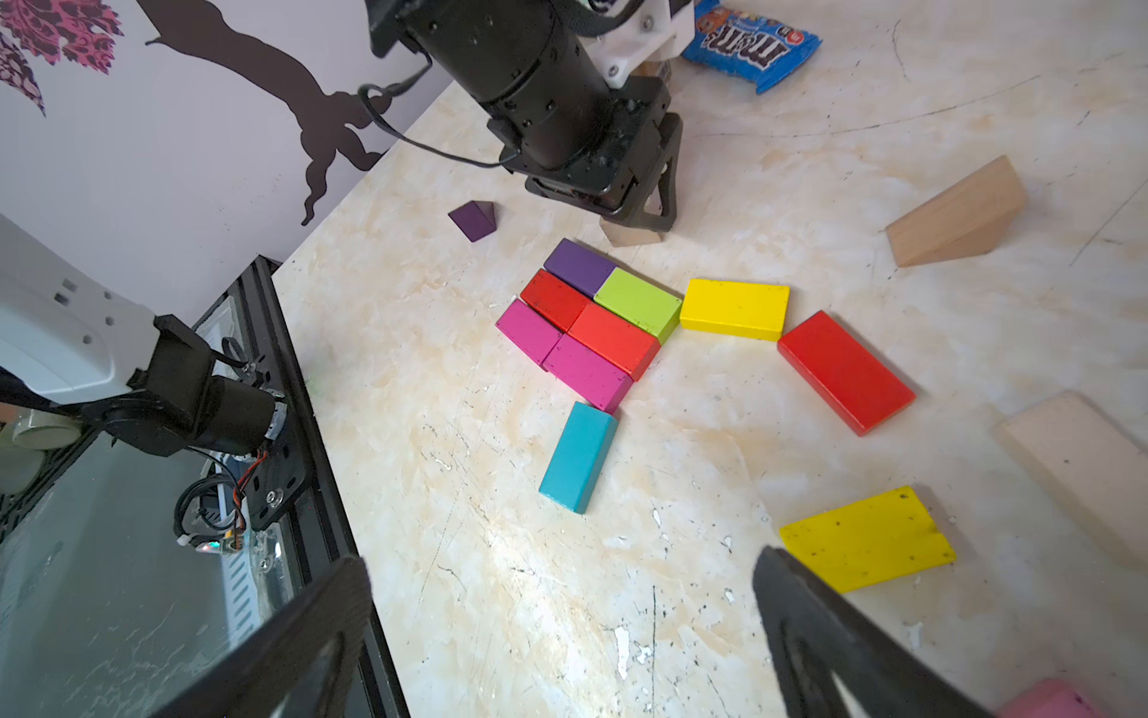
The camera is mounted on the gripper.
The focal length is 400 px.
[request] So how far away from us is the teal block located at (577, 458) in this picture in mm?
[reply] Approx. 260 millimeters.
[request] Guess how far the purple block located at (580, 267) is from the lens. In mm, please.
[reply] Approx. 322 millimeters.
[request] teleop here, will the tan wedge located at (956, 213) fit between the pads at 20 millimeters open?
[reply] No.
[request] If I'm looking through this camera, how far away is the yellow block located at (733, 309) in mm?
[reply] Approx. 256 millimeters.
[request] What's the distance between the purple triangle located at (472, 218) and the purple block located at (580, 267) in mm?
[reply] Approx. 134 millimeters.
